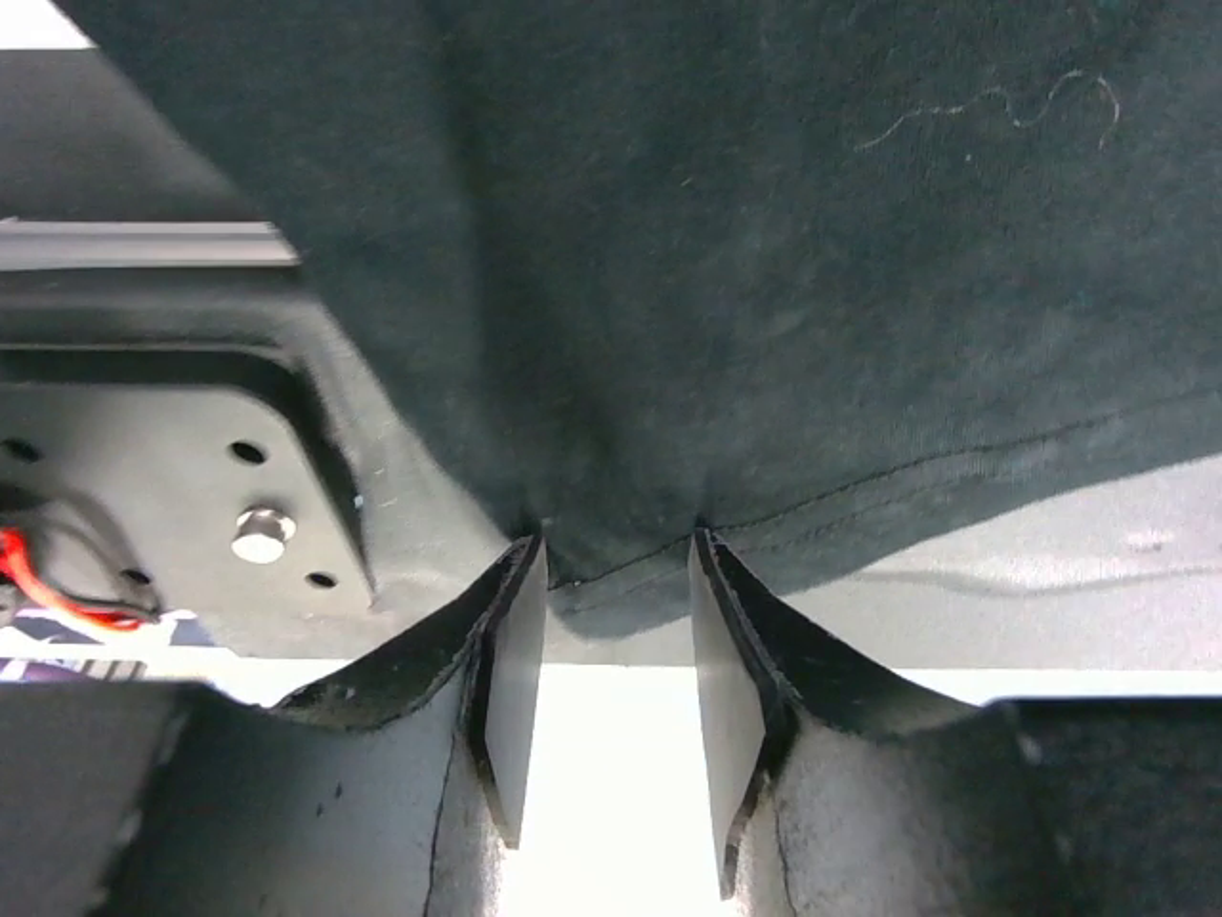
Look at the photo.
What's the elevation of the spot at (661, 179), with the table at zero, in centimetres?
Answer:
roughly 0.0 cm
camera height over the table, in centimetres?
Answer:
roughly 9.7 cm
